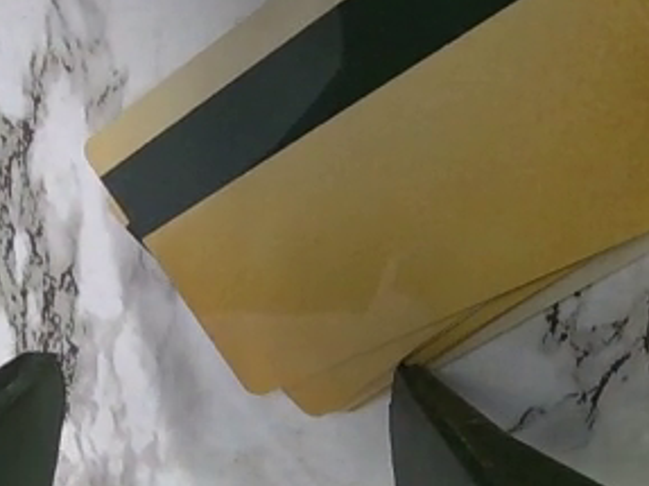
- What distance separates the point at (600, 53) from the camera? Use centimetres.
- 11.5 centimeters
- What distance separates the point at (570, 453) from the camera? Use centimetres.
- 14.7 centimeters
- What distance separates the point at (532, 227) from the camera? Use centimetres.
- 12.7 centimeters
